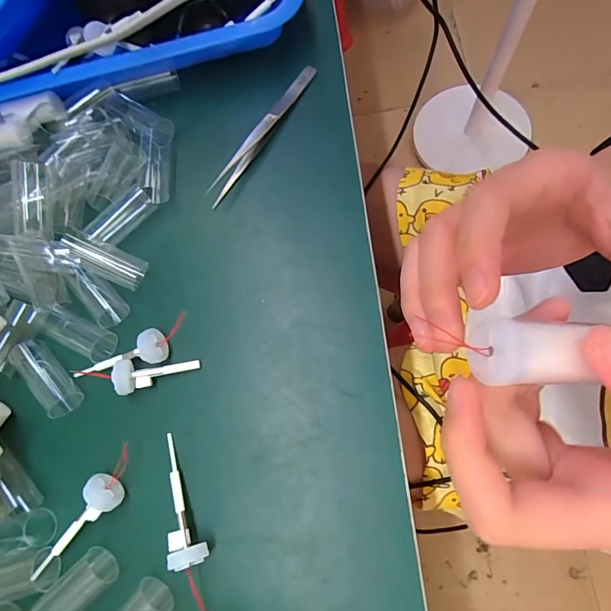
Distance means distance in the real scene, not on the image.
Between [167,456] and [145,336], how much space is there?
0.071 meters

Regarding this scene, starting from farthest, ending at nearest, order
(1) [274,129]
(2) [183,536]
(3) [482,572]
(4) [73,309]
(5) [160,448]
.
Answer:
(3) [482,572]
(1) [274,129]
(4) [73,309]
(5) [160,448]
(2) [183,536]

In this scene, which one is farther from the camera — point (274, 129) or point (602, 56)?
point (602, 56)

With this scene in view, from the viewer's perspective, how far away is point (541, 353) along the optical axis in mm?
120

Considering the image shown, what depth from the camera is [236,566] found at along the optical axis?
21.5cm

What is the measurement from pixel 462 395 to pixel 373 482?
0.117m

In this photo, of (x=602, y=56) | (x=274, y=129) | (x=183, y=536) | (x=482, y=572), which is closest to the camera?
(x=183, y=536)

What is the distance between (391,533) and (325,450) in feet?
0.174

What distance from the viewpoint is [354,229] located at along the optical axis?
272mm

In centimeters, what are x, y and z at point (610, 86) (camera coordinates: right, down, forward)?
(86.6, -62.5, 114.2)

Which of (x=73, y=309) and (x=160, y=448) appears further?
(x=73, y=309)

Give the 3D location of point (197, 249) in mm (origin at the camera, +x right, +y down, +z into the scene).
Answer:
(-73, -37, 267)

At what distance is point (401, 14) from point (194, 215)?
4.548ft

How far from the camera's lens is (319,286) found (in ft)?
0.828

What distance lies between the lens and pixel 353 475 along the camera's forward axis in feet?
0.718

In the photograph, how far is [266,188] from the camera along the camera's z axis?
277 millimetres

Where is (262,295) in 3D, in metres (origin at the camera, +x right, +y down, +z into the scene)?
(-0.027, -0.007, 0.254)

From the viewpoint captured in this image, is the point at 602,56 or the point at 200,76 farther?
the point at 602,56

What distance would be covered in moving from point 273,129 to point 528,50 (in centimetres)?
140.6

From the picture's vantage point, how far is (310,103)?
0.299 m

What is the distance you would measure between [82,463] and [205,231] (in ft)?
0.539

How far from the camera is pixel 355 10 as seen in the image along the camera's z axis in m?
1.180

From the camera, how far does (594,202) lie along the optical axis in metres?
0.159
